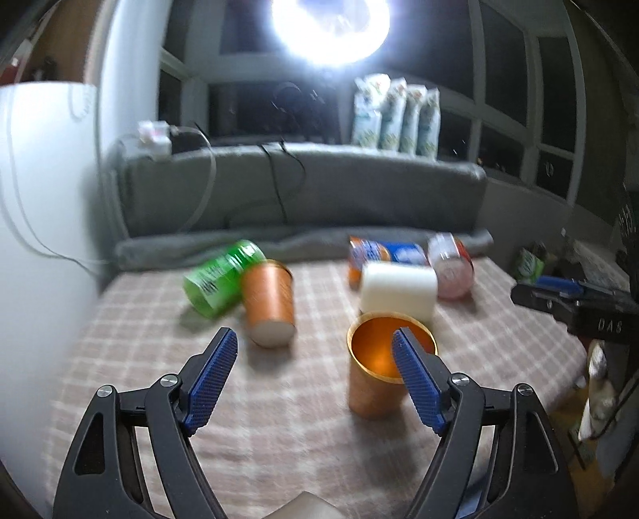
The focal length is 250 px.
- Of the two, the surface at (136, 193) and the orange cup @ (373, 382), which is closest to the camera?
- the orange cup @ (373, 382)
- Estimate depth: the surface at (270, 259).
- roughly 0.433 m
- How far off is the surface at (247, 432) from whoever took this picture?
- roughly 0.177 m
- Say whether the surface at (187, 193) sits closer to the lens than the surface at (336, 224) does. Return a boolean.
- true
